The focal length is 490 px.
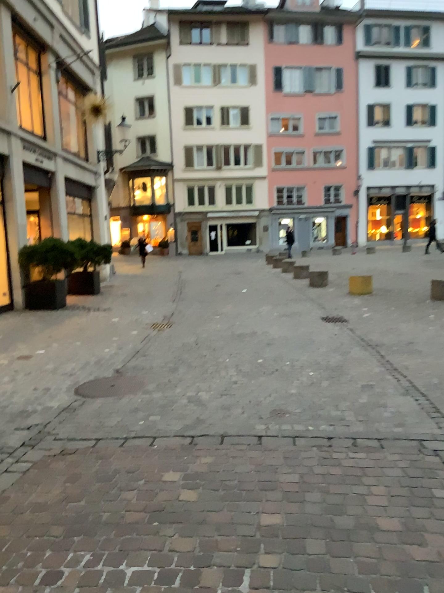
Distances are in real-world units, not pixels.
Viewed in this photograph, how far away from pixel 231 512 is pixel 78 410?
6.67 ft

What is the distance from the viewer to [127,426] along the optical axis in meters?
3.59

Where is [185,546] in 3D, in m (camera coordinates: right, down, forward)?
(-0.16, 1.11, 2.12)

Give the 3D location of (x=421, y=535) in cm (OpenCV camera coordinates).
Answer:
(88, 108, 217)

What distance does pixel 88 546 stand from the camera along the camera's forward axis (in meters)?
2.18

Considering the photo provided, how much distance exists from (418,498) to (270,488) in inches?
29.2

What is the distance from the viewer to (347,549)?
2.07m

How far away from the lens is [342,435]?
324cm

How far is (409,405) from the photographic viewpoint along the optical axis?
377 cm

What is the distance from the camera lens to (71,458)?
3.09 metres

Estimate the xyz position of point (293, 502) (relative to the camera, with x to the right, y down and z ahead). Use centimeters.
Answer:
(36, 106, 244)

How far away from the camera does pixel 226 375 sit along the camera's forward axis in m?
4.75

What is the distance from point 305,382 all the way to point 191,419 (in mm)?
1240

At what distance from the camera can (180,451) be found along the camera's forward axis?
3.09m

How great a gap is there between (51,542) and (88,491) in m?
0.44

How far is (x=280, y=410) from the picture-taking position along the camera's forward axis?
3.74 metres
